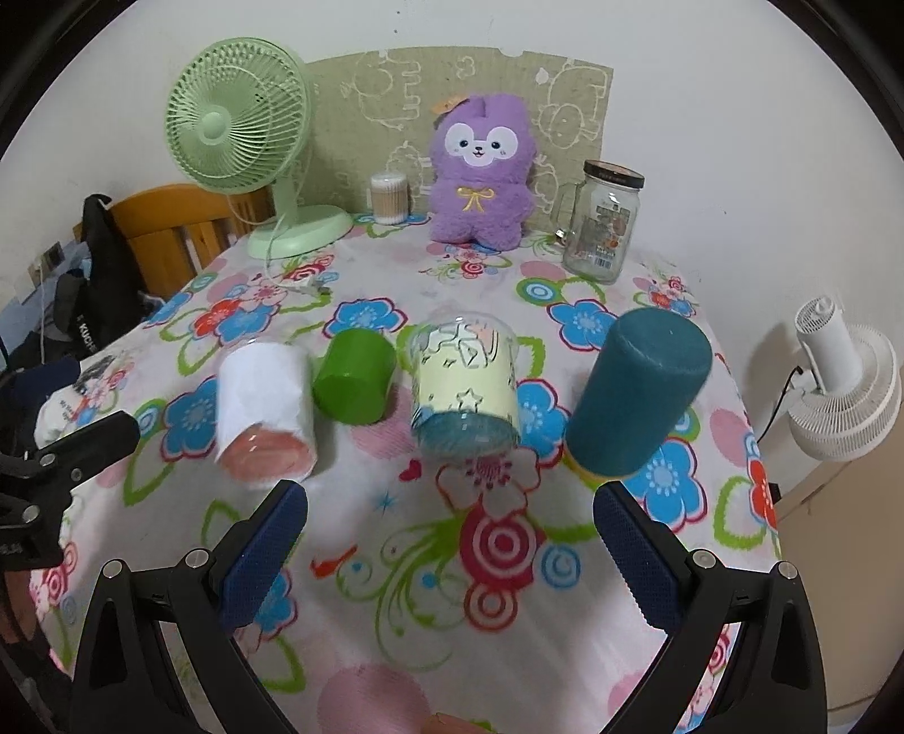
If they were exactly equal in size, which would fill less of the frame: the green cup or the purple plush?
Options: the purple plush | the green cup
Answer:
the purple plush
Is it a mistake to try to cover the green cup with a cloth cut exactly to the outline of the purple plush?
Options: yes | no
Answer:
no
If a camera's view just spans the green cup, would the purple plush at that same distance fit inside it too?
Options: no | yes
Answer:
no
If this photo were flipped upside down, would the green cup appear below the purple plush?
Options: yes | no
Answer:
no
